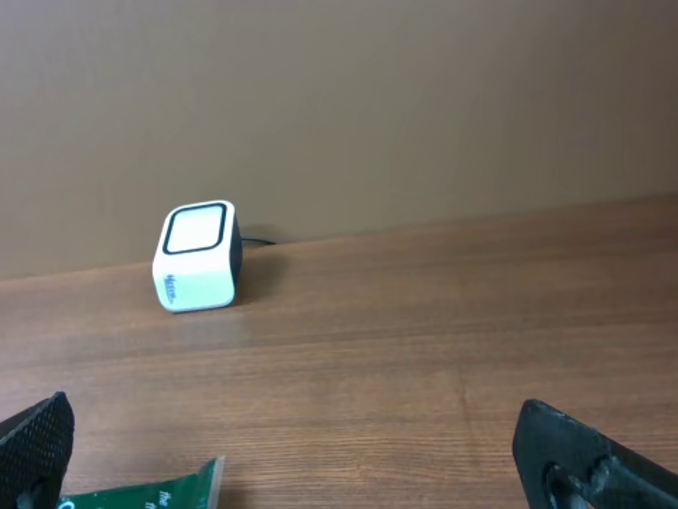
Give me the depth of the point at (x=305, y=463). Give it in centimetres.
30.7 centimetres
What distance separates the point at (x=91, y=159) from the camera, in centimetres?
58.4 centimetres
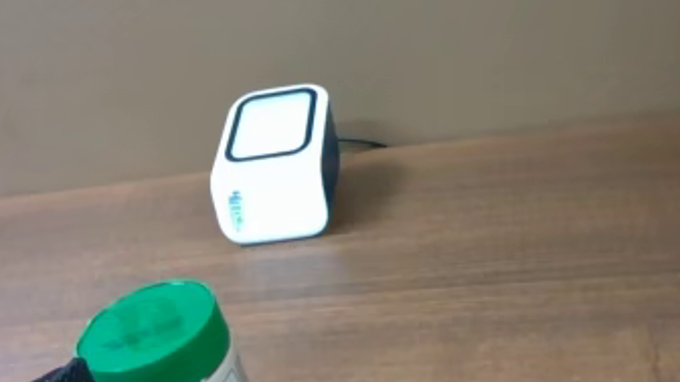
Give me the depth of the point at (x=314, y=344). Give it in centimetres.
40.6 centimetres
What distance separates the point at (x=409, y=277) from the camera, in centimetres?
44.3 centimetres
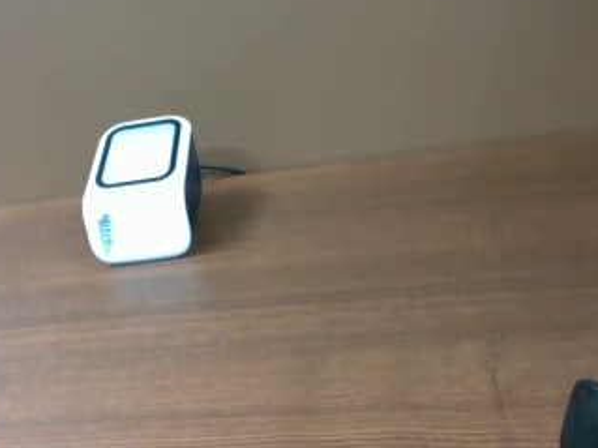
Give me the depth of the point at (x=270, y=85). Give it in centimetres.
59.3 centimetres
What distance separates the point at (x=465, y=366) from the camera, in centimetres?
35.6 centimetres
